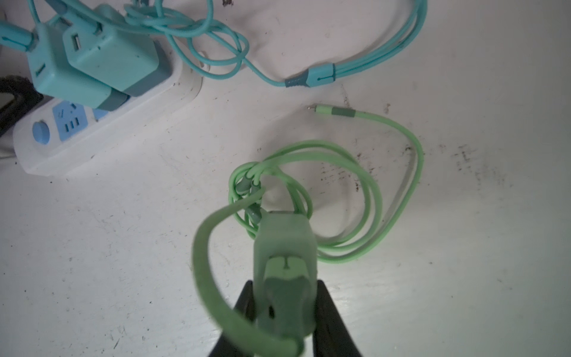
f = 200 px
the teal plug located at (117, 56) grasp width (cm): 3.9
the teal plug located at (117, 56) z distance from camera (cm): 13.1
